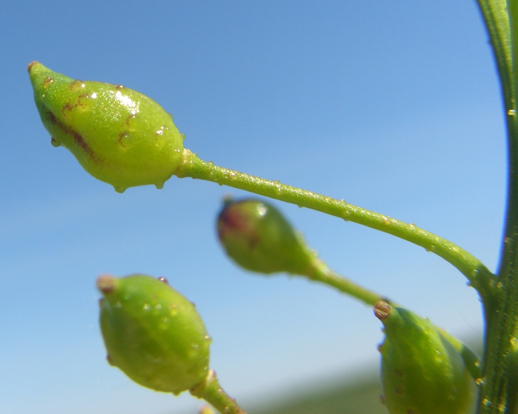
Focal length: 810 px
From the viewpoint of this photo, the thin stalk at (343, 213) is 0.033 m away.
The green seed pod at (109, 128) sits 0.035 m from the camera.
Seen from the camera, the surface at (173, 326) lies at a depth of 0.032 m.
Relative to the camera, the surface at (185, 159) sits at a depth of 0.037 m.
The Euclidean distance from the thin stalk at (343, 213) to the surface at (283, 260) measures 0.006 m.
The segment joining the surface at (173, 326) and the green seed pod at (109, 128) has a length of 0.009 m.
The depth of the surface at (276, 244) is 0.038 m.
The distance between the camera and the surface at (283, 260) comes out to 0.039 m.
